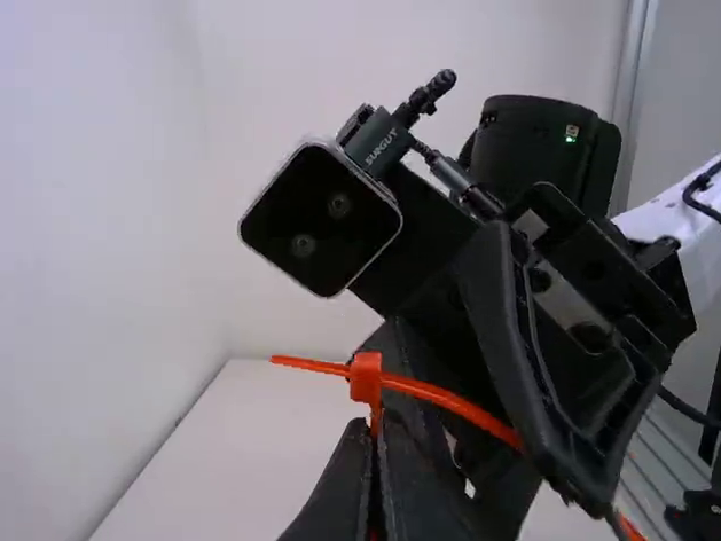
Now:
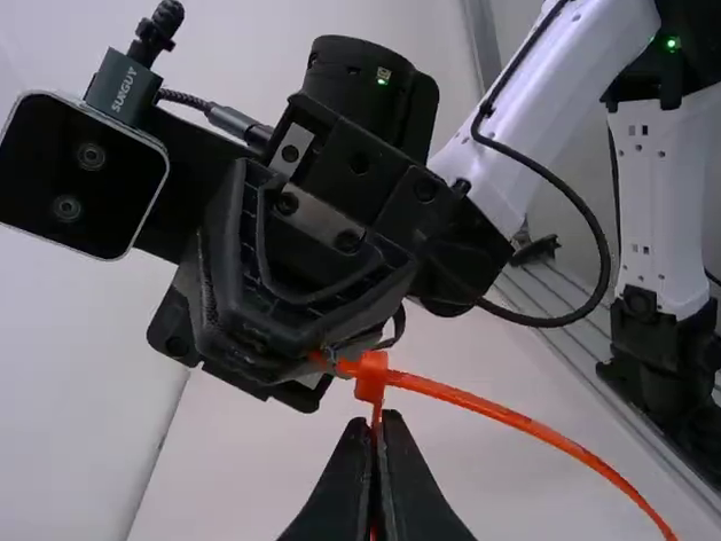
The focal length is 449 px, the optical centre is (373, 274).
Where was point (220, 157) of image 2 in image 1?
moved
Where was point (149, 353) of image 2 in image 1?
[200, 331]
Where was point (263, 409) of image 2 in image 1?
[288, 425]
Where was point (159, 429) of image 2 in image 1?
[182, 406]
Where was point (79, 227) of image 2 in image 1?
moved
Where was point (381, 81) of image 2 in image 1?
moved
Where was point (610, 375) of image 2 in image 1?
[680, 525]
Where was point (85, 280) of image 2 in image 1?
[179, 240]
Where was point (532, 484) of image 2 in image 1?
out of view
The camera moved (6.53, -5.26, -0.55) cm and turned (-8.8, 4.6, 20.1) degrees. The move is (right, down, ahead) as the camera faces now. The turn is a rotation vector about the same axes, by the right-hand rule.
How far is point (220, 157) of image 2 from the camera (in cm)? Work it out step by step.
Match in image 1: it moved, so can't triangulate
Estimated depth ≈ 16.8 cm
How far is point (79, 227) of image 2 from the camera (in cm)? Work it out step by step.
Match in image 1: it moved, so can't triangulate
Estimated depth ≈ 14.5 cm
